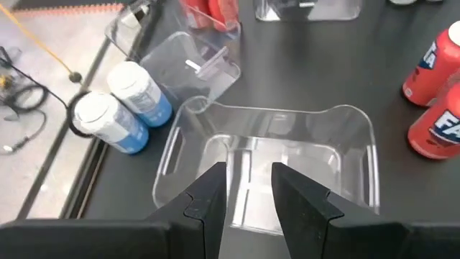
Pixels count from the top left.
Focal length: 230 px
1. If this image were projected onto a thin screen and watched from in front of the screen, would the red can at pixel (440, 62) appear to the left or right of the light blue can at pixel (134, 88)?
right
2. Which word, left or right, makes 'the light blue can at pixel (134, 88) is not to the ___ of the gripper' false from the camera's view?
left
